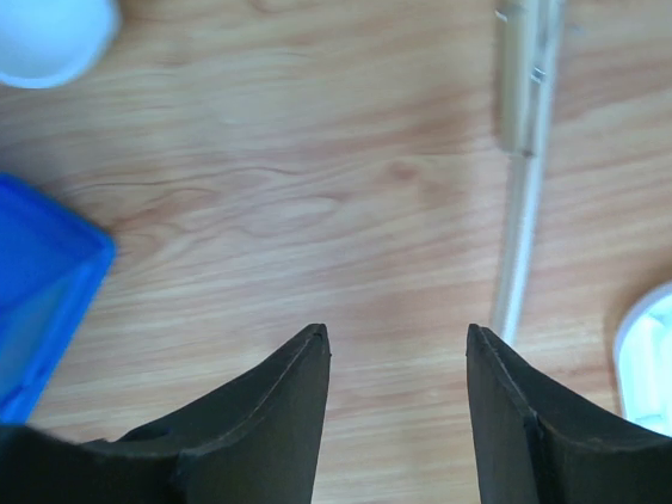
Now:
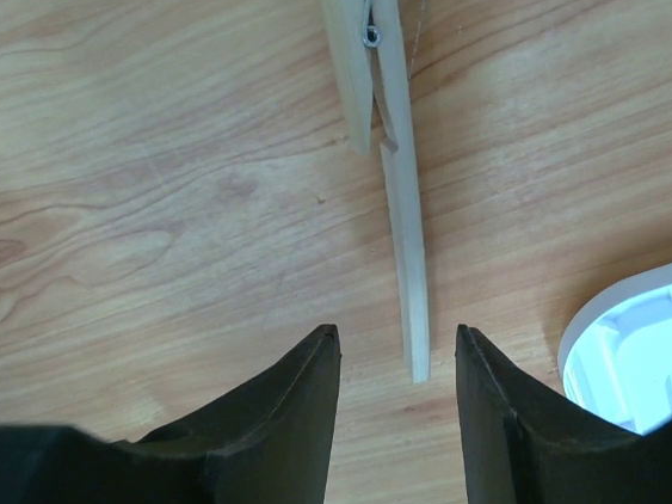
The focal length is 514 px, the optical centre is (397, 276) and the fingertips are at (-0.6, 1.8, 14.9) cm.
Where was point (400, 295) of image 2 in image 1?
[502, 275]
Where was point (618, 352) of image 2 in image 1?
[661, 347]
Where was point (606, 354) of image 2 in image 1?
[651, 347]
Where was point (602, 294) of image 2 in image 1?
[651, 295]
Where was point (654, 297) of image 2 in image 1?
out of view
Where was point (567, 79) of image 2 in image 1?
[651, 127]
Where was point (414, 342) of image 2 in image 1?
[509, 315]
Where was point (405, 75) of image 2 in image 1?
[551, 106]
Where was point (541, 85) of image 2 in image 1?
[633, 129]
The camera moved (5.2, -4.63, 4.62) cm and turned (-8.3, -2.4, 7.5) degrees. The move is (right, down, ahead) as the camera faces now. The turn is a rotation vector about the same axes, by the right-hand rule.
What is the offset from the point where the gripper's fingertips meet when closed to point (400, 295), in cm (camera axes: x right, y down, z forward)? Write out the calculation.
Match in image 1: (502, 275)
Lens distortion: small
With the camera's turn undone = (502, 275) rotated by (8.3, 2.4, -7.5) degrees = (520, 184)
Parallax in x = 520 − 400 = 120 px
Pixels from centre = 520 − 397 = 123 px
Depth = (focal length × move right − pixels from centre × move ahead) / parallax = (514 × 5.2 − 123 × 4.62) / 120 = (2672.8 − 568.26) / 120 = 2104.54 / 120 = 17.5 cm
Right of the camera = (x − centre x) × depth / focal length = (400 − 397) × 17.5 / 514 = 0.1 cm
Down from the camera = (y − centre y) × depth / focal length = (295 − 276) × 17.5 / 514 = 0.6 cm
Offset = (right, down, depth) − fingertips = (0.1, 0.6, 17.5) − (-0.6, 1.8, 14.9) = (0.7, -1.2, 2.6) cm
If I closed now, would that point be between the fingertips? no
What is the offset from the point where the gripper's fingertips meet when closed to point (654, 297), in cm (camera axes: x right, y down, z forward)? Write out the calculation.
Match in image 1: out of view, so can't triangulate
Depth ≈ 16.6 cm
Right of the camera = (x − centre x) × depth / focal length = (654 − 397) × 16.6 / 514 = 8.3 cm
Down from the camera = (y − centre y) × depth / focal length = (297 − 276) × 16.6 / 514 = 0.7 cm
Offset = (right, down, depth) − fingertips = (8.3, 0.7, 16.6) − (-0.6, 1.8, 14.9) = (8.9, -1.1, 1.7) cm
If I closed now, would that point be between the fingertips? no
